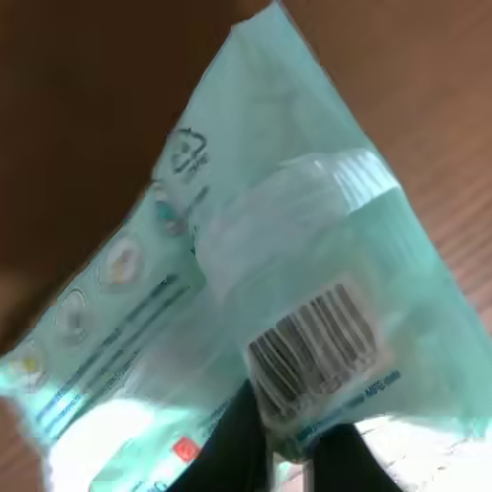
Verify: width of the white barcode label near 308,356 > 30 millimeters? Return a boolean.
False
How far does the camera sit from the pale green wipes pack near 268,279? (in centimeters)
7.8 centimeters
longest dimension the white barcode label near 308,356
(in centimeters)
2.3 centimeters
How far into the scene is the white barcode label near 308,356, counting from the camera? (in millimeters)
75 millimeters
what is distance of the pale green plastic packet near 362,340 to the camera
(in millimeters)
75 millimeters
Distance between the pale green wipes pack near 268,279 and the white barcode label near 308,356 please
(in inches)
0.6 inches
